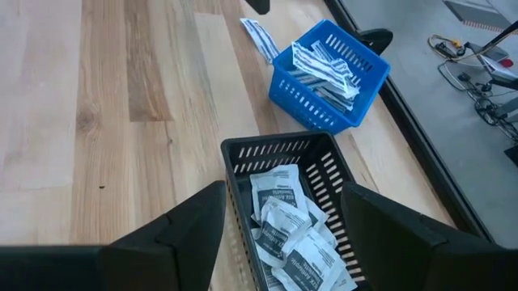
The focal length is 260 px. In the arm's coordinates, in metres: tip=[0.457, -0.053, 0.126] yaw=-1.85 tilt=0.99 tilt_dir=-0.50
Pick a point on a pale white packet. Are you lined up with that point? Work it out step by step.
Pale white packet: pixel (286, 222)
Spot straight below the gripper: (219, 255)
Error right in the picture ≈ 0.051 m
Error up in the picture ≈ 0.026 m
Picture right, in the arm's axes = (cos(yaw), sin(yaw)) = (cos(-1.85), sin(-1.85)) = (-0.276, -0.961)
Picture up, in the arm's axes = (-sin(yaw), cos(yaw)) = (0.961, -0.276)
Move = error right * picture right + error up * picture up = 0.051 * (-0.276, -0.961) + 0.026 * (0.961, -0.276) = (0.011, -0.056) m
New position = tip + move = (0.457, -0.053) + (0.011, -0.056) = (0.468, -0.109) m
Distance to move = sqrt(0.011^2 + (-0.056)^2) = 0.057 m
Lined up (within 0.02 m)? 0.057 >= 0.02, so no
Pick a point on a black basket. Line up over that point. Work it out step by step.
Black basket: pixel (306, 149)
Spot straight below the gripper: (219, 255)
Error right in the picture ≈ 0.071 m
Error up in the picture ≈ 0.097 m
Picture right, in the arm's axes = (cos(yaw), sin(yaw)) = (cos(-1.85), sin(-1.85)) = (-0.276, -0.961)
Picture up, in the arm's axes = (-sin(yaw), cos(yaw)) = (0.961, -0.276)
Move = error right * picture right + error up * picture up = 0.071 * (-0.276, -0.961) + 0.097 * (0.961, -0.276) = (0.074, -0.095) m
New position = tip + move = (0.457, -0.053) + (0.074, -0.095) = (0.531, -0.148) m
Distance to move = sqrt(0.074^2 + (-0.095)^2) = 0.120 m
Lined up to begin with (within 0.02 m)? 0.120 >= 0.02, so no
